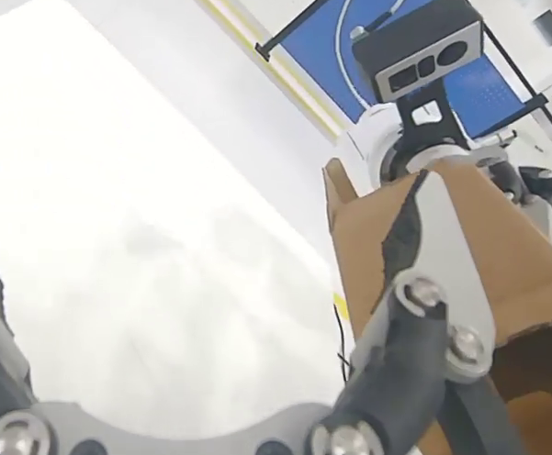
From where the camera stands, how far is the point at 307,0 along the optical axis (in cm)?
277.2

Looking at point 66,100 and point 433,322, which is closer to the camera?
point 433,322

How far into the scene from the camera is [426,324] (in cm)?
8.7

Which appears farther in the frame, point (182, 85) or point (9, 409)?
point (182, 85)

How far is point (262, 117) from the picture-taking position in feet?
8.187

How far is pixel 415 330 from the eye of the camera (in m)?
0.084

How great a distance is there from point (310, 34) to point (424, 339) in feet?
10.362

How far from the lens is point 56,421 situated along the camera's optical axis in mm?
63

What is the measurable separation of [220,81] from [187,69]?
271 mm

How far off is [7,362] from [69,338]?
0.279m

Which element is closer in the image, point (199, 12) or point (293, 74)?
point (199, 12)

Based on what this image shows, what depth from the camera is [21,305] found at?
0.299 metres

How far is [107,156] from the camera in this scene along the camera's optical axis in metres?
0.438

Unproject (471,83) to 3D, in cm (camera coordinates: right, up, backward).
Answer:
(127.4, 94.4, -300.1)

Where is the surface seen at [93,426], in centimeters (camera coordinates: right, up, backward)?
(-2.6, -2.9, -6.4)

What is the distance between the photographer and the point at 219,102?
2.175 m

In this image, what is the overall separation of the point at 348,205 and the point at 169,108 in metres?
0.394
